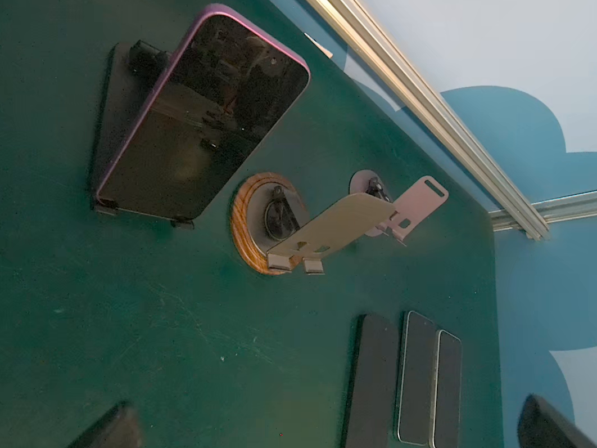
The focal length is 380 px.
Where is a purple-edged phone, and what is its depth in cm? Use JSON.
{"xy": [233, 79], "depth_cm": 20.5}
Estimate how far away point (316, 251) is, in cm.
33.4
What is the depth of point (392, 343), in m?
0.47
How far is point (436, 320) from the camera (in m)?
0.56
